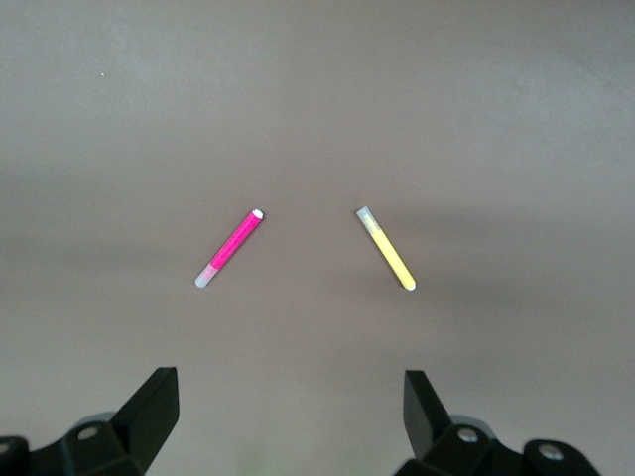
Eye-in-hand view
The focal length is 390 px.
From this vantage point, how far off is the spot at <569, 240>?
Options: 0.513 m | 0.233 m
0.513 m
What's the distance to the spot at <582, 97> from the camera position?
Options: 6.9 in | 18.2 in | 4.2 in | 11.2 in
18.2 in
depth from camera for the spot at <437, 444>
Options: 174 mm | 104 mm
104 mm
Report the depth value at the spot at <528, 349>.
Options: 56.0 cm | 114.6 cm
56.0 cm
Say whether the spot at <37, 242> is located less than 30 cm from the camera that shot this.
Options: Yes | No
No
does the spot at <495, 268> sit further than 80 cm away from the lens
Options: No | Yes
No
